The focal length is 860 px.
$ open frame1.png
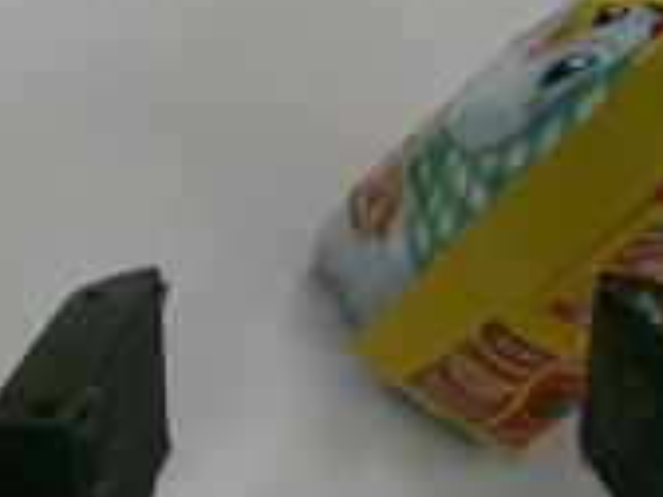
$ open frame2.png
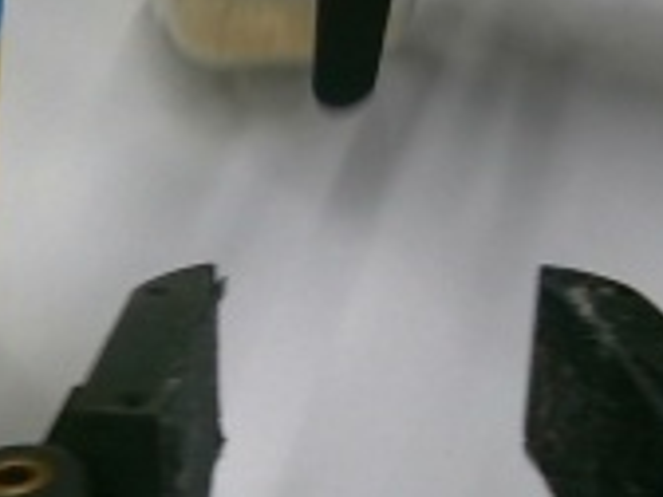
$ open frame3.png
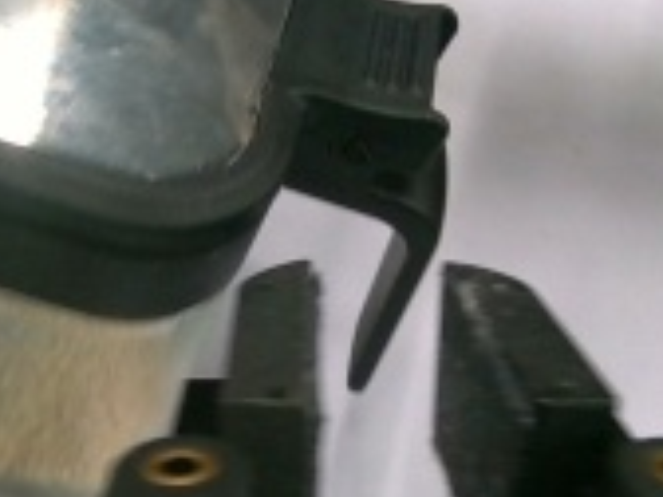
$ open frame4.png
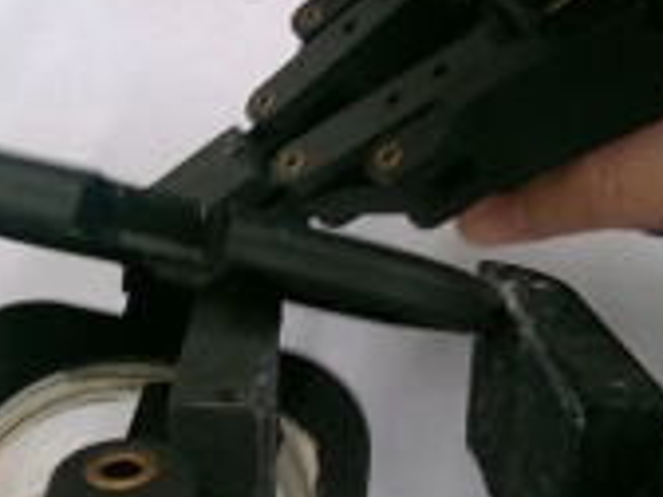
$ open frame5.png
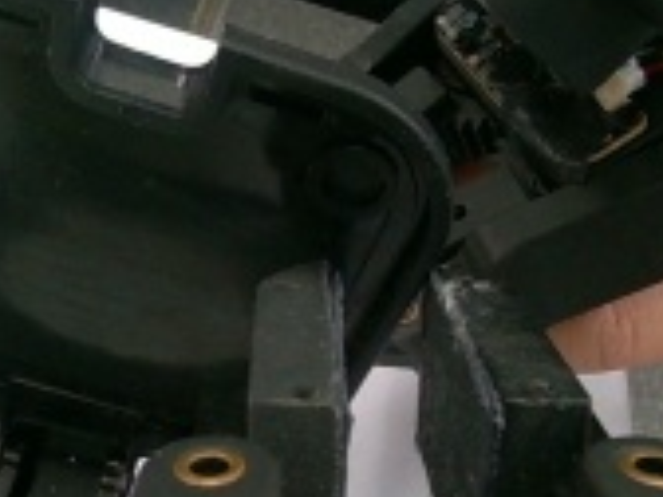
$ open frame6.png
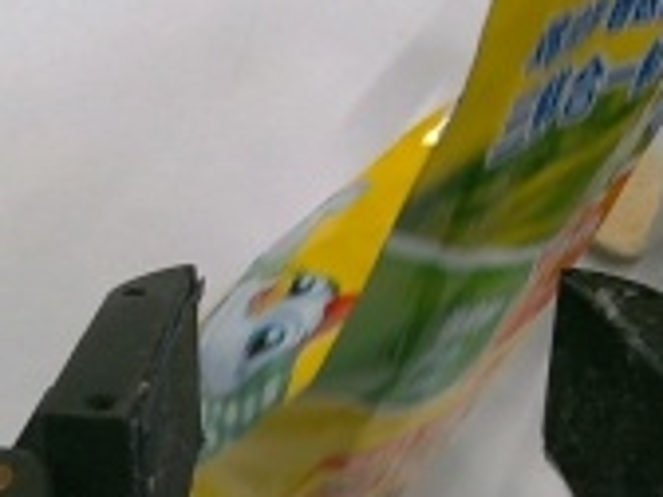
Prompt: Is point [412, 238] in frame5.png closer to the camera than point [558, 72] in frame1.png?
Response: Yep.

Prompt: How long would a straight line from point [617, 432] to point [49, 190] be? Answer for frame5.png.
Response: Approximately 10in.

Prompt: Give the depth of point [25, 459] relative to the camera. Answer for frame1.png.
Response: Approximately 3in.

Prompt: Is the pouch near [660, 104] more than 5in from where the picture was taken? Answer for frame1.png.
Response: Nope.

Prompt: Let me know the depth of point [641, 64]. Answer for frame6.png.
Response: Approximately 4in.

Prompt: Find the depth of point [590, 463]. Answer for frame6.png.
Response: Approximately 4in.

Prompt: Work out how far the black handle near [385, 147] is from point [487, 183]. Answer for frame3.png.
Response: Approximately 5in.

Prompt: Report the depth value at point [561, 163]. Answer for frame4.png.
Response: Approximately 6in.

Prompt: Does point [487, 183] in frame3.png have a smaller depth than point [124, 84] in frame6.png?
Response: Yep.

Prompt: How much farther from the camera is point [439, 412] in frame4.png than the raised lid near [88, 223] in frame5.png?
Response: 6in.

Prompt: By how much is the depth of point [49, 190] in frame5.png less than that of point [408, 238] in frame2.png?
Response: 7in.

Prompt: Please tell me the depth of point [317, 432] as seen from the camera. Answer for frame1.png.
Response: Approximately 7in.

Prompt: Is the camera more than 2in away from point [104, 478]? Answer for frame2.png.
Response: Yep.

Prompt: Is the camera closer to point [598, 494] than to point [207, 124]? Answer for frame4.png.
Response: Yep.

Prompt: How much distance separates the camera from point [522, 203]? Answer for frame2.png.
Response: Approximately 11in.

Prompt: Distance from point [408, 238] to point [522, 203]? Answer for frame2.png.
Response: Approximately 2in.

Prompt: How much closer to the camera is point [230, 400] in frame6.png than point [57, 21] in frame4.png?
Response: 6in.

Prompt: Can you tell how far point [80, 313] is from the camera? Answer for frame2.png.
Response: Approximately 8in.

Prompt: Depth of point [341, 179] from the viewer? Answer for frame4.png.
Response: Approximately 7in.

